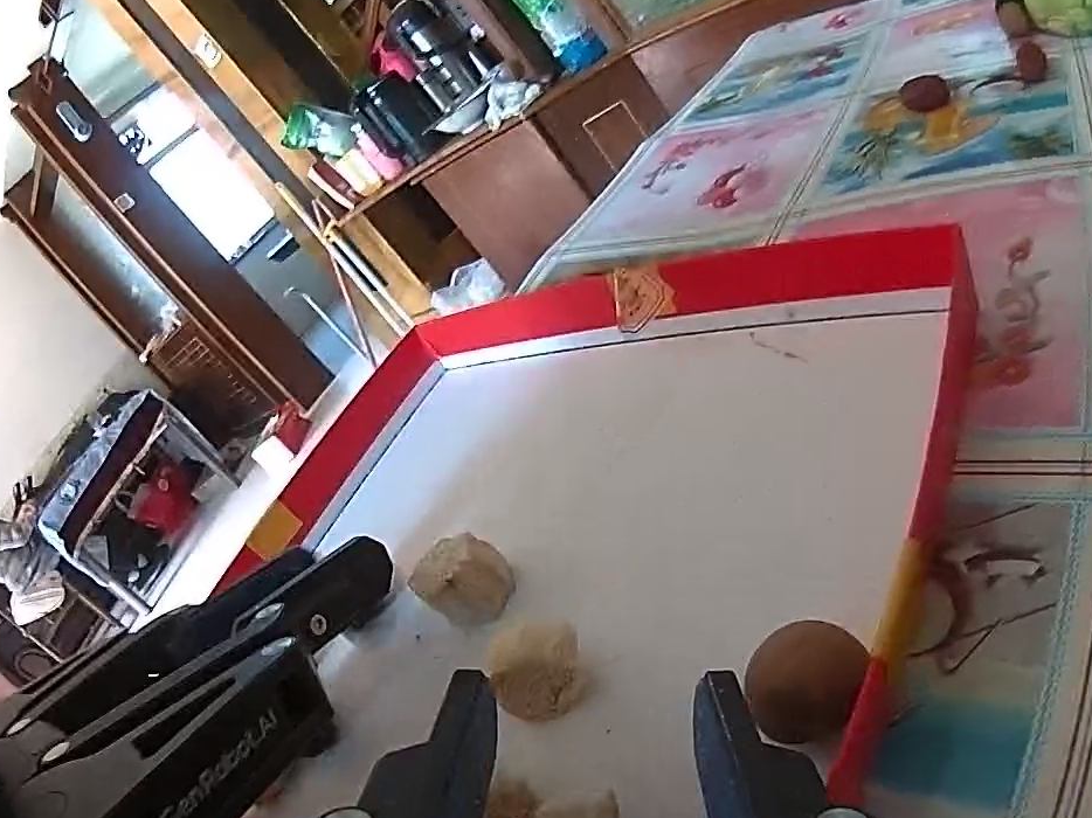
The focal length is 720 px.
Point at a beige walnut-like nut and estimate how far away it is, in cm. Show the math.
Location: (462, 575)
Edge pixels: (426, 551), (504, 606)
Size in pixels = sqrt((504 - 426)**2 + (606 - 551)**2) = 95 px
Real size ~ 2.9 cm
Distance from the camera = focal length * real size / size in pixels = 720 * 2.9 / 95 = 22.0 cm
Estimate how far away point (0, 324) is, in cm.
346.8
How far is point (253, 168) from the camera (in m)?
1.950
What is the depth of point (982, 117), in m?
0.265
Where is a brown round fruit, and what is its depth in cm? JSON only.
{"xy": [807, 670], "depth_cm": 12.4}
